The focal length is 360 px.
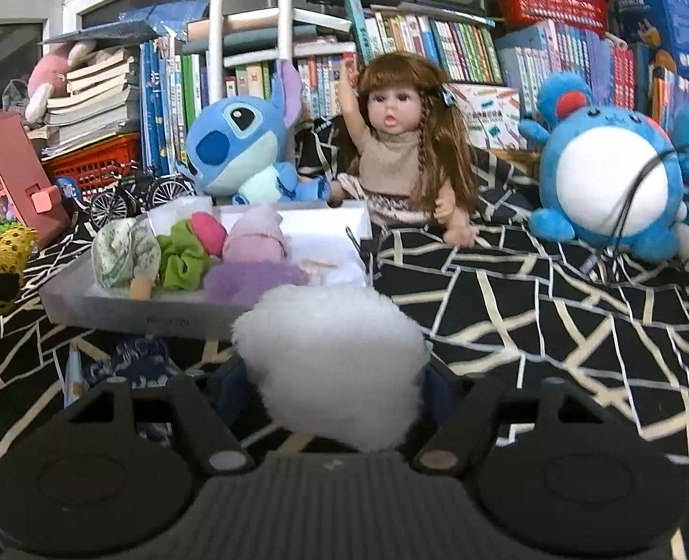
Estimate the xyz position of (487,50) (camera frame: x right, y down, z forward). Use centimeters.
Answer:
(23.9, -37.4, 47.3)

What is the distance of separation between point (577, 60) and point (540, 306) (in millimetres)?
475

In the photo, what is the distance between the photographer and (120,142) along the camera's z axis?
1.528 feet

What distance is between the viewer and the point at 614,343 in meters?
0.228

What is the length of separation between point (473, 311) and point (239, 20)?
53.7 centimetres

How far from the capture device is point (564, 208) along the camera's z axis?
0.374m

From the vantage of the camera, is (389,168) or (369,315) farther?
(389,168)

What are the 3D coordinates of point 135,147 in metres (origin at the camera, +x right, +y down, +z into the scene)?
(-0.344, -0.217, 0.494)

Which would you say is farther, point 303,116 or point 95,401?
point 303,116

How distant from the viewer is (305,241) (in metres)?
0.398

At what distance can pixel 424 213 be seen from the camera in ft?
1.396

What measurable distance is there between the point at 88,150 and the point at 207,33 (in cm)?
27.7

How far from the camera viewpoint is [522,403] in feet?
0.257

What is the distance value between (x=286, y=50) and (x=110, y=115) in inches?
11.85

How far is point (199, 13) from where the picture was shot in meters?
0.547

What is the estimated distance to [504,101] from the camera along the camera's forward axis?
46.0 cm

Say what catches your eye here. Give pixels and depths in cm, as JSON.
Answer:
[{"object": "tray", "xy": [145, 312], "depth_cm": 24.2}, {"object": "blue patterned cloth", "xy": [136, 363], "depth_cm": 18.3}, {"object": "doll", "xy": [402, 155], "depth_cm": 41.8}, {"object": "blue round plush", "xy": [611, 179], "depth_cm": 31.3}, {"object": "Stitch plush", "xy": [242, 150], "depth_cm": 40.4}, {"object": "green scrunchie", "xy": [184, 261], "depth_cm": 30.2}]

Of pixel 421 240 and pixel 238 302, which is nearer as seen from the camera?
pixel 238 302
